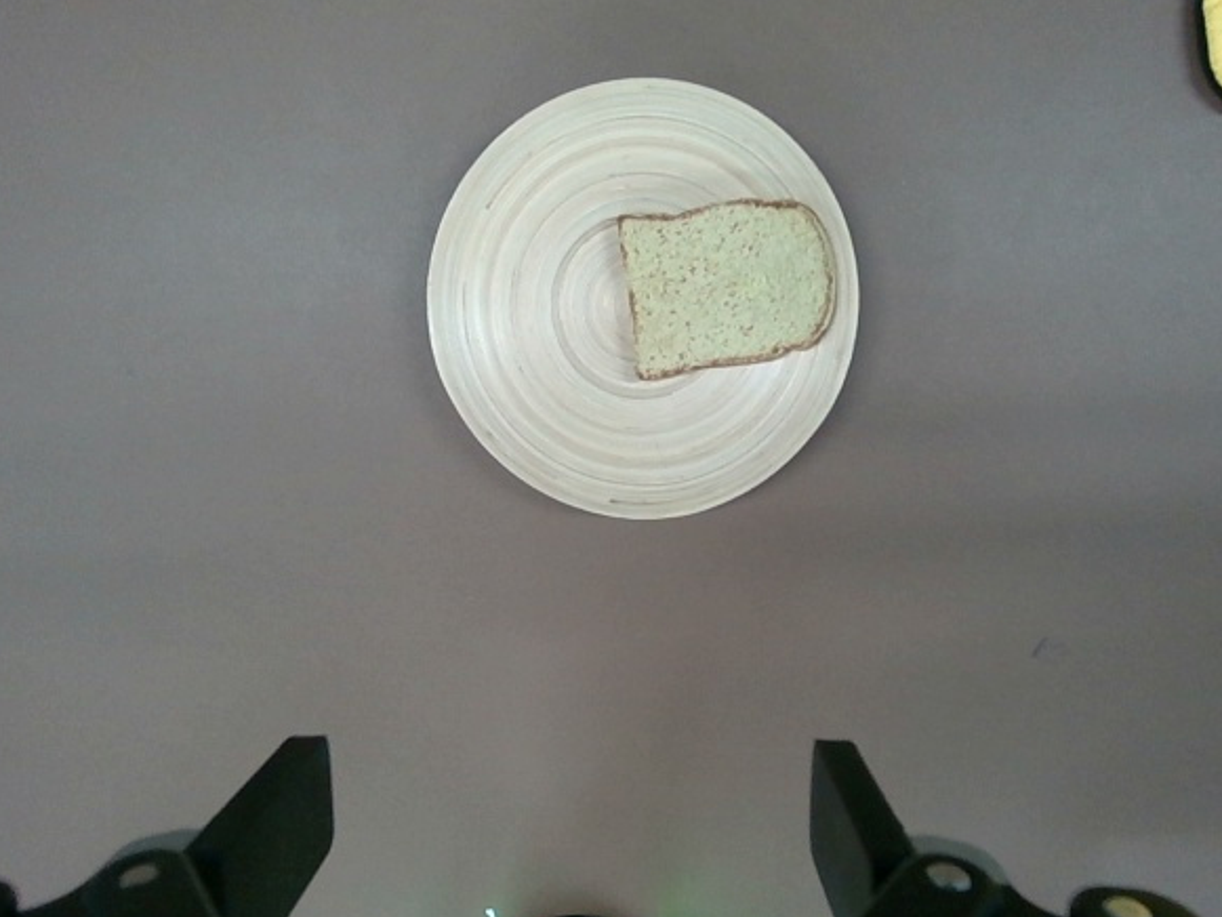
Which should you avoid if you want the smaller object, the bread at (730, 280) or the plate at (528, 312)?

the plate

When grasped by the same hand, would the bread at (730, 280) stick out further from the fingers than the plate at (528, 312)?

no

